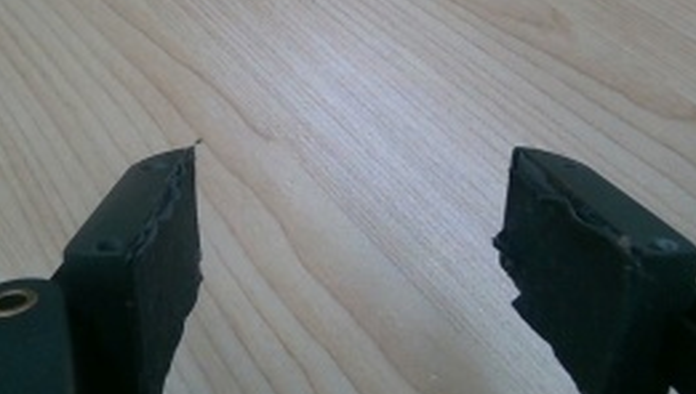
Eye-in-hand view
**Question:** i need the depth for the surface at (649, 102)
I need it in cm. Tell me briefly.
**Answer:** Around 17.5 cm.

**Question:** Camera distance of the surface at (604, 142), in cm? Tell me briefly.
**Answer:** Roughly 17.3 cm.

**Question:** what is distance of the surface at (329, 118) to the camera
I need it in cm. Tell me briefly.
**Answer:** 18.8 cm or so.

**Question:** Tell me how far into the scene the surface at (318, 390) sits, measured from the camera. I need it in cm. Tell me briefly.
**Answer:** 16.1 cm.

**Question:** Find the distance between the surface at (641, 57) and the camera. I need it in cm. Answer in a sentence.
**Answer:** I'd say 18.0 cm.

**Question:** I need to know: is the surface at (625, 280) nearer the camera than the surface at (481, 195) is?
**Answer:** yes

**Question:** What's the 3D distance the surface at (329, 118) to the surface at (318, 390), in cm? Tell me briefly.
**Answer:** Approximately 8.3 cm.

